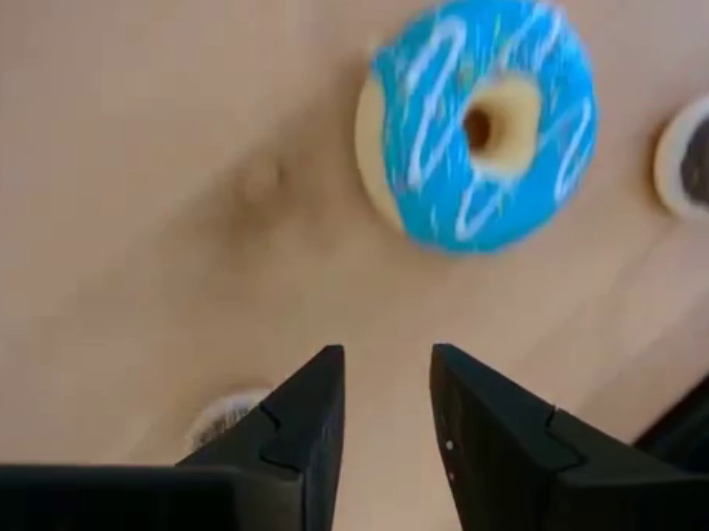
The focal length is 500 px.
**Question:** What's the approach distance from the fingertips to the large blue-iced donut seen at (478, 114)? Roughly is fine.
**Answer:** 8 centimetres

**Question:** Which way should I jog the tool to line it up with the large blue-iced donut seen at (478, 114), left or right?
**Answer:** Right

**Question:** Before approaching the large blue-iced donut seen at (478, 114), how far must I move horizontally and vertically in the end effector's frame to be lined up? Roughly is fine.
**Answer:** 4 centimetres to the right; 5 centimetres up

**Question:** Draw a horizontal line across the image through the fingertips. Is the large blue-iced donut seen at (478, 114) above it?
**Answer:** Yes

